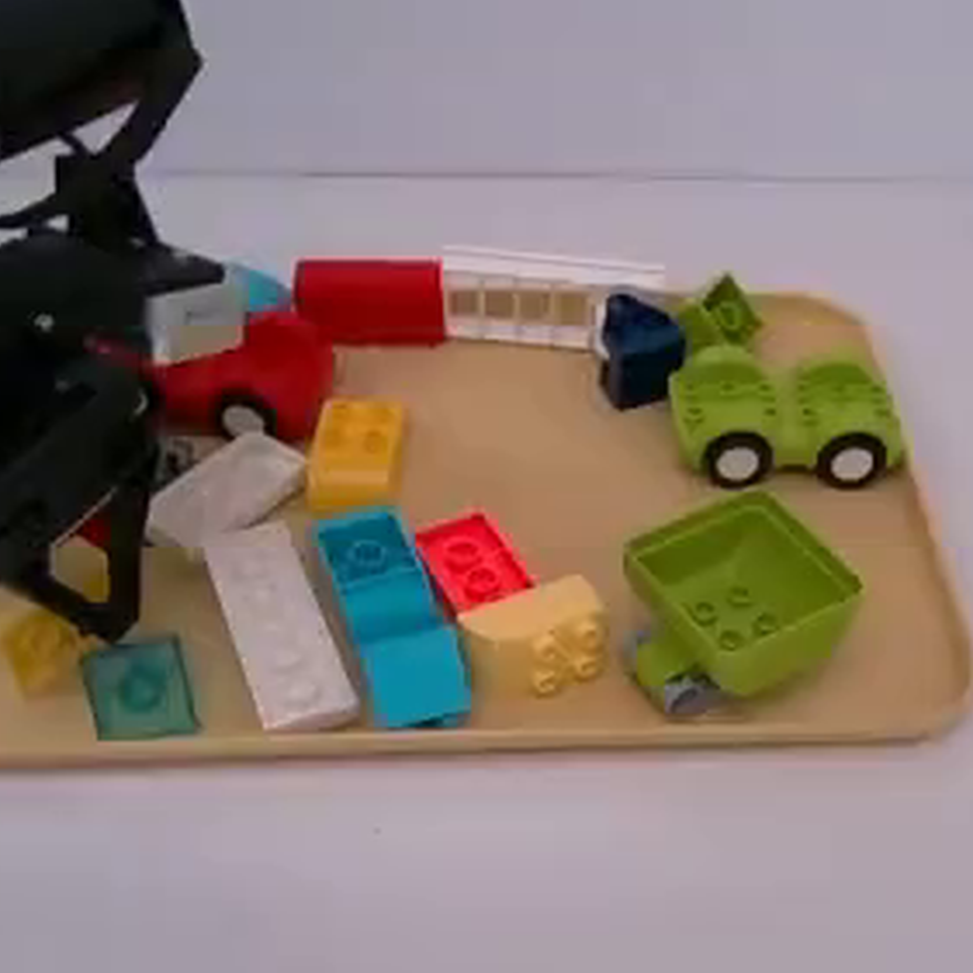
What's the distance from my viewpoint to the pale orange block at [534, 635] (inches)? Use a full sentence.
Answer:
Relative to the camera, the pale orange block at [534, 635] sits at a depth of 18.0 inches.
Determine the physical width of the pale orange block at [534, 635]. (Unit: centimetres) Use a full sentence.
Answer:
A gripper closing on the pale orange block at [534, 635] needs an opening of about 4.7 centimetres.
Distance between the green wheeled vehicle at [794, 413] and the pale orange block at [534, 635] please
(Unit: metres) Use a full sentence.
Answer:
The direct distance between the green wheeled vehicle at [794, 413] and the pale orange block at [534, 635] works out to 0.174 metres.
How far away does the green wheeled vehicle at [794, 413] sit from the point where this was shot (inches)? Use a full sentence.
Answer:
From where the picture was taken, the green wheeled vehicle at [794, 413] is about 22.3 inches away.
